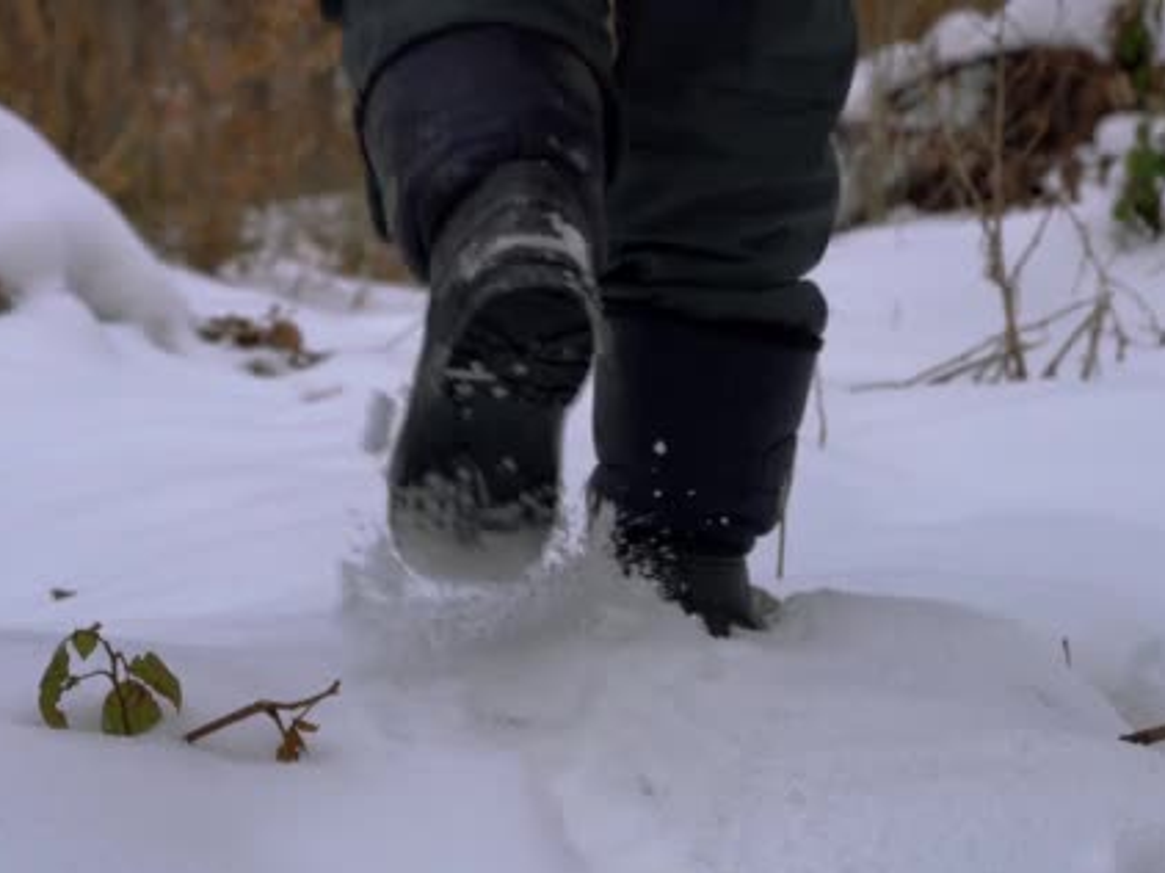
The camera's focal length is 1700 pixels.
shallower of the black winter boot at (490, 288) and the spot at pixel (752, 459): The black winter boot at (490, 288).
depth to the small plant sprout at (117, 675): 40 inches.
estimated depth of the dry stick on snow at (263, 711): 39 inches.
